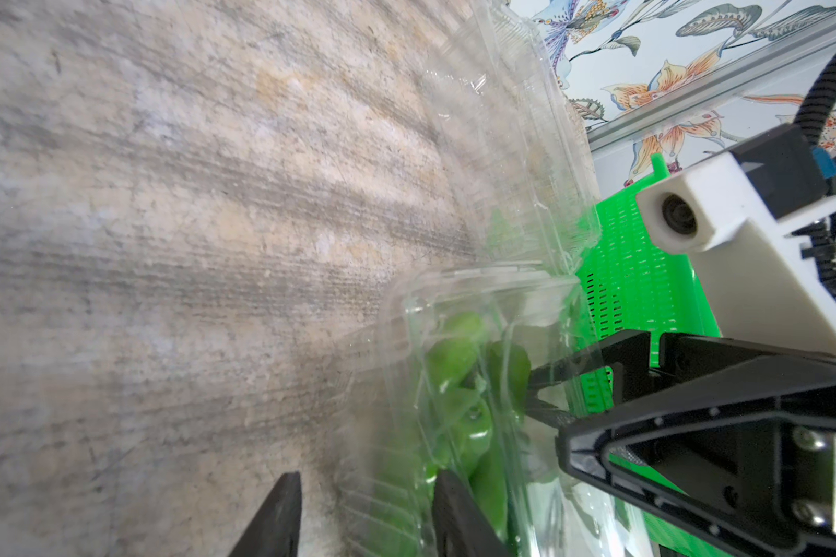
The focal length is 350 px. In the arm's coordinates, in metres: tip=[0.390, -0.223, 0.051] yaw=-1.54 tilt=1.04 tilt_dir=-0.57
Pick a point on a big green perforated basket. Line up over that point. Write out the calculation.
Big green perforated basket: at (641, 283)
Where the gripper would land: (289, 476)
Error right in the picture ≈ 0.307 m
Error up in the picture ≈ 0.126 m
Picture right, in the arm's axes = (cos(yaw), sin(yaw)) = (cos(-1.54), sin(-1.54)) = (0.031, -1.000)
Picture up, in the arm's axes = (-sin(yaw), cos(yaw)) = (1.000, 0.031)
Move = error right × picture right + error up × picture up = 0.307 × (0.031, -1.000) + 0.126 × (1.000, 0.031) = (0.136, -0.303) m
Target = tip + move = (0.390, -0.223) + (0.136, -0.303) = (0.526, -0.526) m
Distance to move = √(0.136² + (-0.303)²) = 0.332 m
Lined up before the move (within 0.02 m)? 0.332 ≥ 0.02, so no
